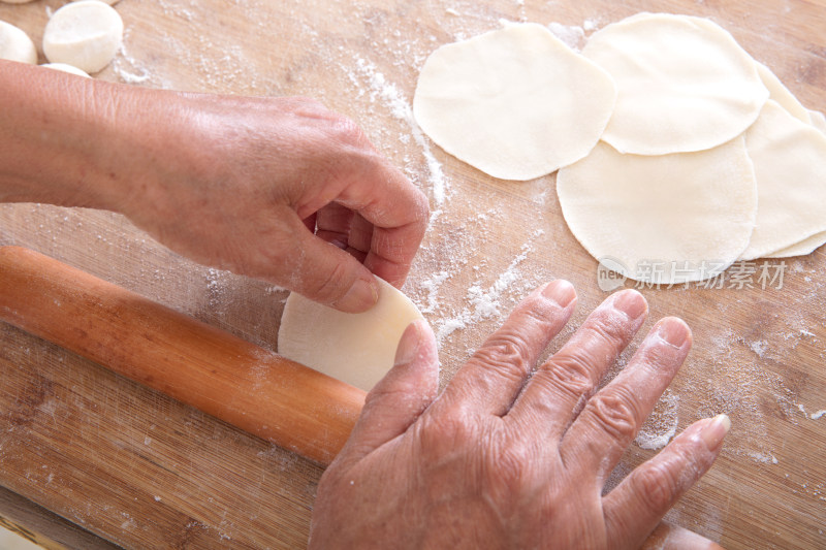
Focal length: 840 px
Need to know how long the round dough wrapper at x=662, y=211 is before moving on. I'd guess 8.7 centimetres.
